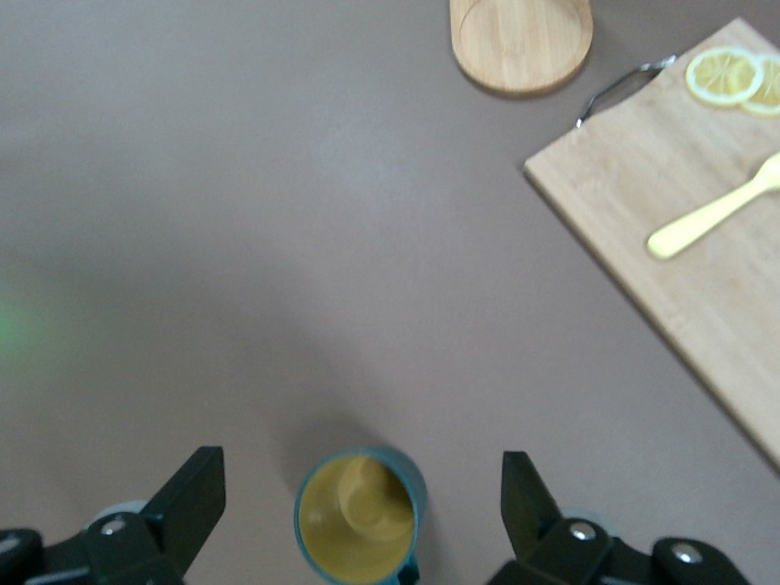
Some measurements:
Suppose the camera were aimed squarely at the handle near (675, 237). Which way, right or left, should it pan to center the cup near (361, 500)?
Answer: left
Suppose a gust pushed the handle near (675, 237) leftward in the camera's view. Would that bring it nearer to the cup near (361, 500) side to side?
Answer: yes
